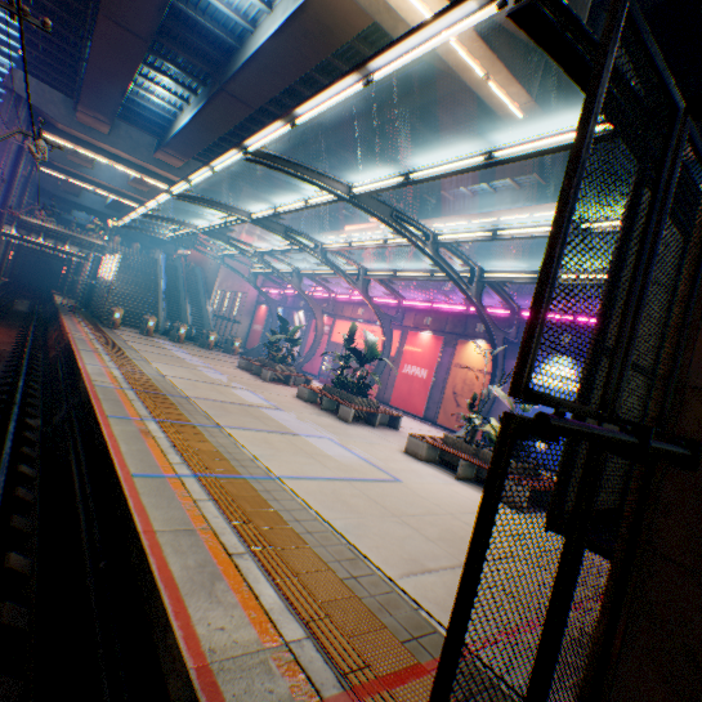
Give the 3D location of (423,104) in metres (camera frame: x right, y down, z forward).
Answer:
(3.61, -12.33, 20.18)

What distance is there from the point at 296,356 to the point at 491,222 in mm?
17347

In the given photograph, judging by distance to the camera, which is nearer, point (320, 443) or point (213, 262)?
point (320, 443)

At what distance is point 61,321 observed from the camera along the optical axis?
2672 cm

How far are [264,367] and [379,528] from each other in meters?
15.4

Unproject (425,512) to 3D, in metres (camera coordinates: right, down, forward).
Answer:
(1.40, 2.99, 7.76)

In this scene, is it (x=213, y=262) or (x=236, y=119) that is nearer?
(x=236, y=119)

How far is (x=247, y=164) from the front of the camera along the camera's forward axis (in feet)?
129

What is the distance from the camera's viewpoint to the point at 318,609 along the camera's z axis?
4131 millimetres

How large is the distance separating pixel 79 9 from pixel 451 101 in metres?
18.8

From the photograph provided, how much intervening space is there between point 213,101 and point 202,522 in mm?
24192

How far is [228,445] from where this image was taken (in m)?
8.69

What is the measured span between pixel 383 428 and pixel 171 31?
71.4 ft

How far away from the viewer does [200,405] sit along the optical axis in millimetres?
11515

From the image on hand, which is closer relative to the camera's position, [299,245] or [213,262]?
[299,245]

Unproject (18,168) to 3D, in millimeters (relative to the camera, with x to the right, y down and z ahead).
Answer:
(-24451, -13507, 30453)

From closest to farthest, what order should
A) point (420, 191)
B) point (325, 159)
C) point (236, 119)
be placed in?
point (236, 119)
point (420, 191)
point (325, 159)

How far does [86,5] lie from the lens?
19975 mm

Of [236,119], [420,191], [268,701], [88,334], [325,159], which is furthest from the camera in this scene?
[325,159]

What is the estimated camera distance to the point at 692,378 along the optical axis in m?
3.62

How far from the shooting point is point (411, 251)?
60522 mm

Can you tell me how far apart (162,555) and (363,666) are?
7.45 feet

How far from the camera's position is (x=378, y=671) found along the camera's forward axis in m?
3.54
